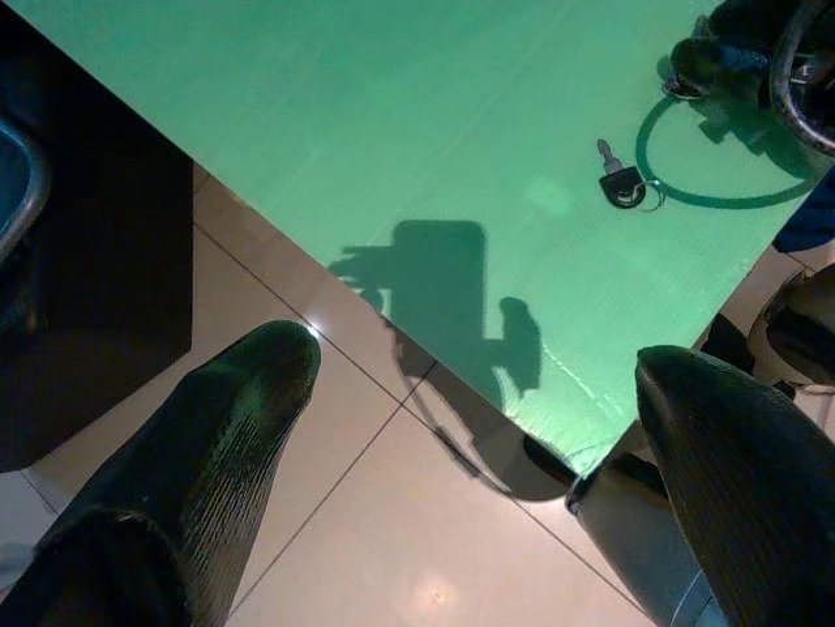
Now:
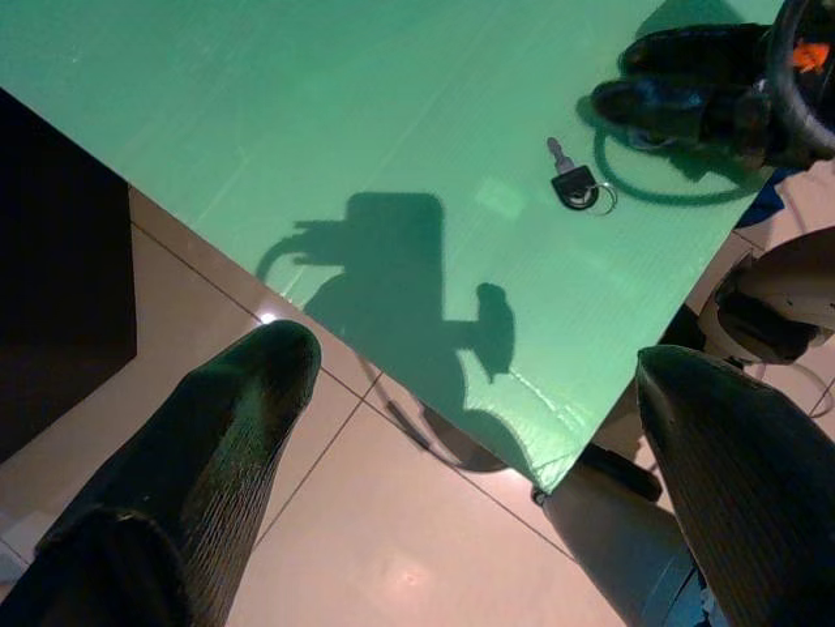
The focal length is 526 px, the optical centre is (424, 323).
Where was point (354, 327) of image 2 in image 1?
[404, 309]
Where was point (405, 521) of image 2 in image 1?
[436, 531]
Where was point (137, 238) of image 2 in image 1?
[198, 238]
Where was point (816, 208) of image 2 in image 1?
out of view
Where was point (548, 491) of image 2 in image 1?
[583, 479]
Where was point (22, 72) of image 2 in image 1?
[124, 71]
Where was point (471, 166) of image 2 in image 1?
[523, 164]
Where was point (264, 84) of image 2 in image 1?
[334, 84]
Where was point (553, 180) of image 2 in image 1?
[601, 180]
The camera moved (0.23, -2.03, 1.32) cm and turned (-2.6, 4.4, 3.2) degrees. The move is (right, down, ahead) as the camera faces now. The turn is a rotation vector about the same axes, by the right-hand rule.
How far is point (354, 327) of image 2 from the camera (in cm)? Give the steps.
Match in image 1: (404, 309)
Lens distortion: small
With the camera's turn undone = (404, 309) rotated by (2.6, -4.4, -3.2) degrees = (362, 287)
Shift in y = 287 - 327 = -40 px
Pixels from centre = 287 - 323 = -36 px
Depth = (focal length · move down - pixels from centre · move ahead) / shift = (526 · (-2.03) - (-36) · 1.32) / (-40) = (-1067.78 - (-47.52)) / (-40) = -1020.26 / (-40) = 25.5 cm
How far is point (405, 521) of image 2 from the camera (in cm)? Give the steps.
Match in image 1: (436, 531)
Lens distortion: small
With the camera's turn undone = (436, 531) rotated by (2.6, -4.4, -3.2) degrees = (406, 504)
Shift in y = 504 - 521 = -17 px
Pixels from centre = 504 - 323 = 181 px
Depth = (focal length · move down - pixels from centre · move ahead) / shift = (526 · (-2.03) - 181 · 1.32) / (-17) = (-1067.78 - 238.92) / (-17) = -1306.7 / (-17) = 76.9 cm
